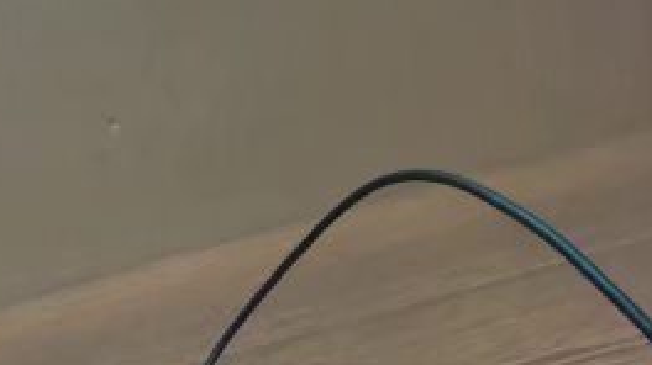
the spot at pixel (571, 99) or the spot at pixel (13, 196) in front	the spot at pixel (13, 196)
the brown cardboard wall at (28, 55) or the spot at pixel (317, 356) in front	the spot at pixel (317, 356)
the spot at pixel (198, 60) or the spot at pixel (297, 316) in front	the spot at pixel (297, 316)
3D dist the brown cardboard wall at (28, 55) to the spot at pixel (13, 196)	11 cm
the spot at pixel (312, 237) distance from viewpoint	56 cm
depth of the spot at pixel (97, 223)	60 cm
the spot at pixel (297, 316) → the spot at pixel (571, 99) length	31 cm
